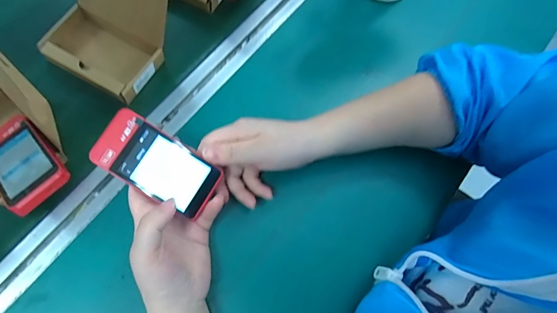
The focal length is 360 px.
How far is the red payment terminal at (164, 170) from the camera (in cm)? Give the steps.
Edges: (104, 129), (210, 199)
Physical span: about 12.7 cm
Apparent span = sqrt((210 - 104)^2 + (199 - 129)^2) = 127 px
Depth = focal length * physical span / apparent span = 360 * 12.7 / 127 = 36.0 cm
